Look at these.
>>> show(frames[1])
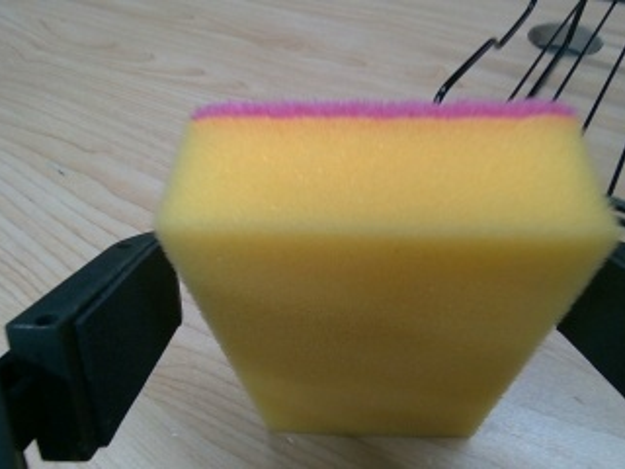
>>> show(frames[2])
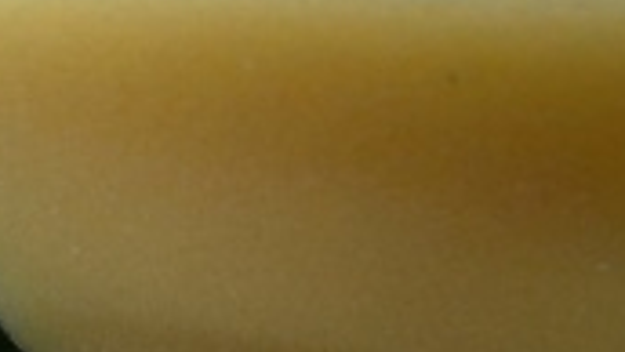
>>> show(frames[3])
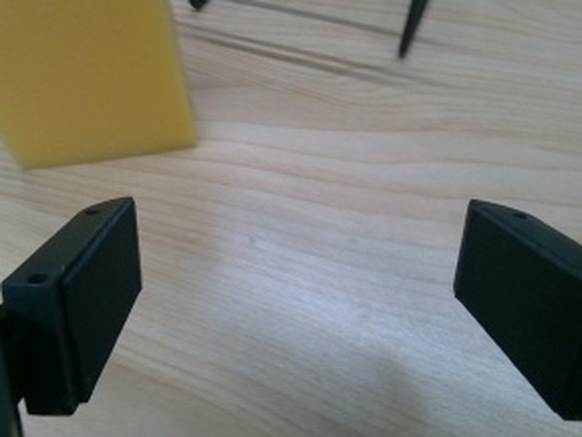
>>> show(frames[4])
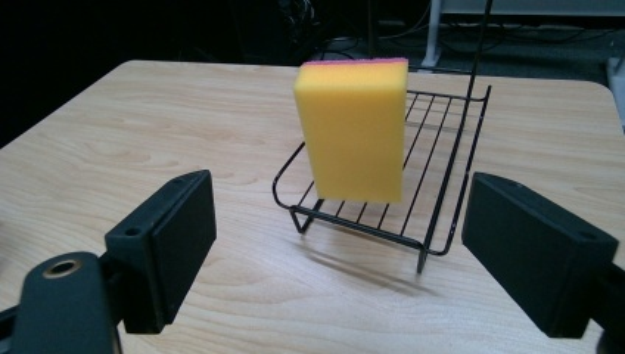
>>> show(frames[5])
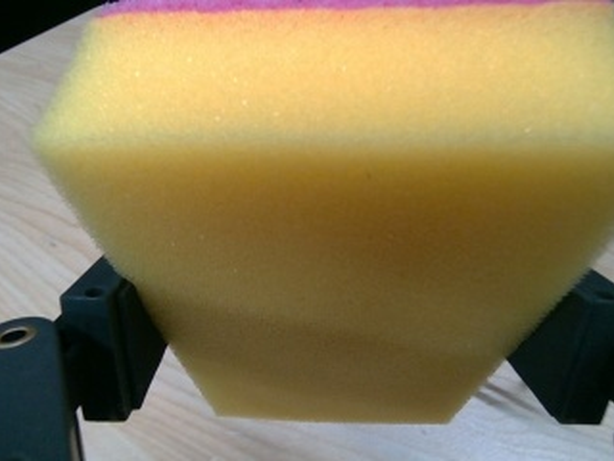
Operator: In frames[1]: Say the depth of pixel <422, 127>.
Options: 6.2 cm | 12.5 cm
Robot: 6.2 cm
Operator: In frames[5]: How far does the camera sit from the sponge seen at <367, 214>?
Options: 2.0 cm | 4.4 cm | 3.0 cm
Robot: 4.4 cm
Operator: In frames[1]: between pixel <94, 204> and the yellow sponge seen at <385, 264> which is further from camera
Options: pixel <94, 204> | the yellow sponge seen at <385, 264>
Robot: pixel <94, 204>
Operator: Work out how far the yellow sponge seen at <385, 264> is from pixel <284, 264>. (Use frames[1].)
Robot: 1.6 cm
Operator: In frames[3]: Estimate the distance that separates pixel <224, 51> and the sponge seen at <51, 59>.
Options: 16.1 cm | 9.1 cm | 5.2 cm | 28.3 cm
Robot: 9.1 cm
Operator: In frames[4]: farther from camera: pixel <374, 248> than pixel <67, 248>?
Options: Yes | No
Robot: No
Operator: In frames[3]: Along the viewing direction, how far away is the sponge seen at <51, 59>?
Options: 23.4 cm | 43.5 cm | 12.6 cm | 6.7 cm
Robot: 12.6 cm
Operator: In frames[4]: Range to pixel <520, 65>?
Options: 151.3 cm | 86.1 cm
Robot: 151.3 cm
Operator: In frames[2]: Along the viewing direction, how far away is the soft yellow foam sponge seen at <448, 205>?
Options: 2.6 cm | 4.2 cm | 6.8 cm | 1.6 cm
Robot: 4.2 cm
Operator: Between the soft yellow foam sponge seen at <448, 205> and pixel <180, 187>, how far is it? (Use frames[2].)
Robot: 1.5 cm
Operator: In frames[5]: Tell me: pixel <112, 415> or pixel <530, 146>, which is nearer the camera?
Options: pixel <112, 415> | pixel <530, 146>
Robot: pixel <530, 146>
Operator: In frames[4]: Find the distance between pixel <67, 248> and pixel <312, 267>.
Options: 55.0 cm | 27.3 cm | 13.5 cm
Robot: 27.3 cm
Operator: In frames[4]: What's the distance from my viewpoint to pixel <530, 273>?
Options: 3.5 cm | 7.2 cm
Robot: 7.2 cm
